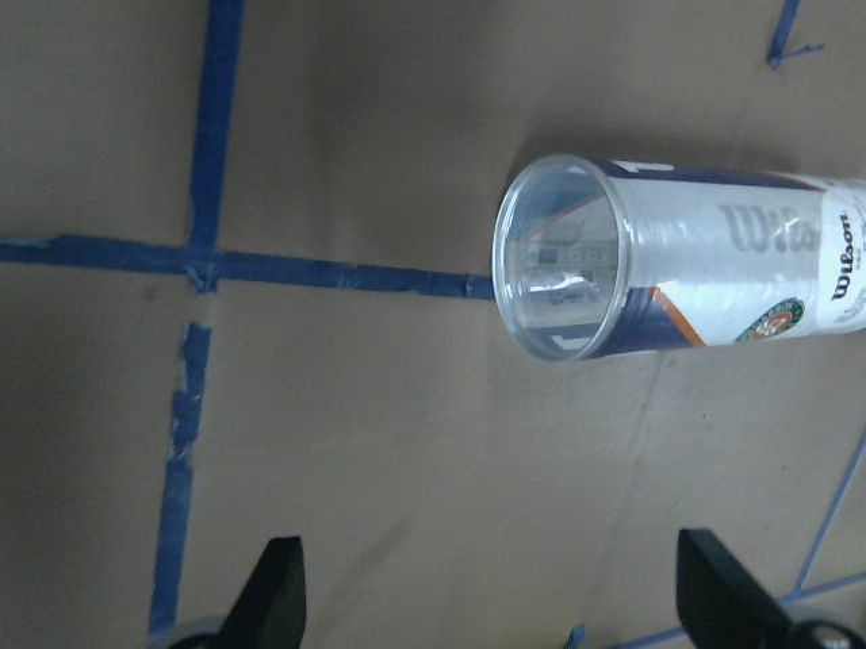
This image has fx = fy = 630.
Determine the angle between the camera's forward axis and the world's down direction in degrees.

34

